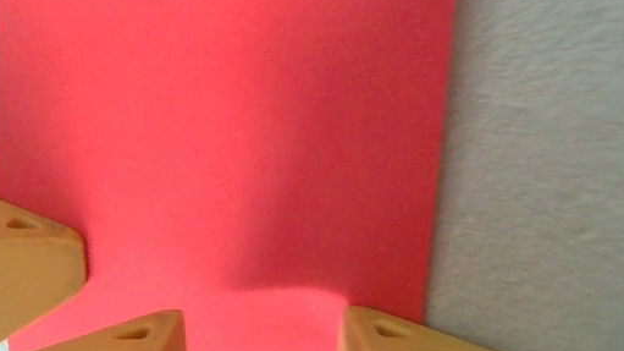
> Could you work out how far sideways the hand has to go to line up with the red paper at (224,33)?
left 0.8 centimetres
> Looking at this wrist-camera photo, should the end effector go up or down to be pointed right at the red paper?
up
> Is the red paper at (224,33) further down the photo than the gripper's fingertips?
no
